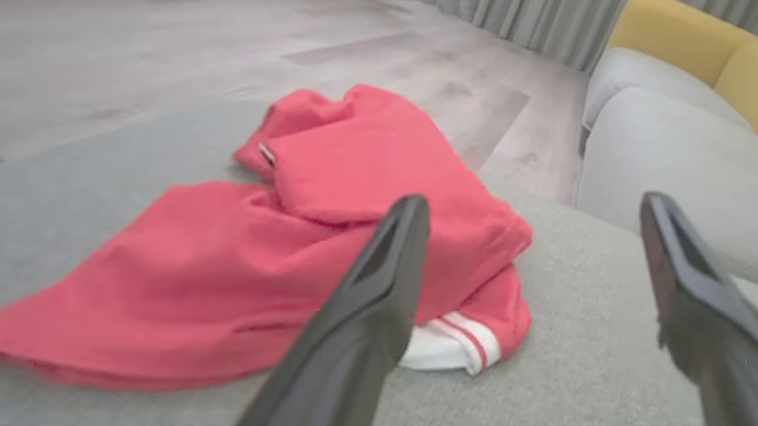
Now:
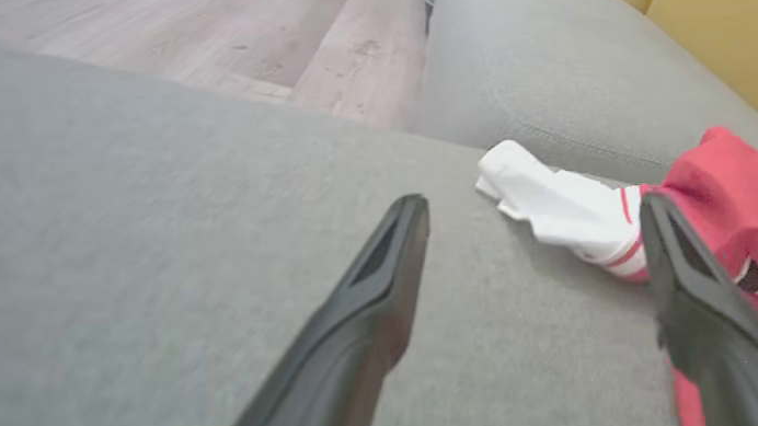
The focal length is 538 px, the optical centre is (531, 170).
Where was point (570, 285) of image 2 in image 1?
hidden
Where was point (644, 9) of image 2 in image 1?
out of view
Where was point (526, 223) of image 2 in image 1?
hidden
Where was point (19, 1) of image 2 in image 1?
[284, 89]
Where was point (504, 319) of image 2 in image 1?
hidden
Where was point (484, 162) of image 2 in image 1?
hidden
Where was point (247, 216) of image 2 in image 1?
hidden
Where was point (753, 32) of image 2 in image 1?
out of view
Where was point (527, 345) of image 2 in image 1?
hidden
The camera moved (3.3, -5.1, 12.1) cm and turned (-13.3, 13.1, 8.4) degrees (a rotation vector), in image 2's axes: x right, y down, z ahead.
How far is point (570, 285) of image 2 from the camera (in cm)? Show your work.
Match in image 1: hidden, so can't triangulate
Estimated depth ≈ 28.1 cm
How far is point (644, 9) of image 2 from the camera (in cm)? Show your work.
Match in image 1: out of view, so can't triangulate
Estimated depth ≈ 168.4 cm
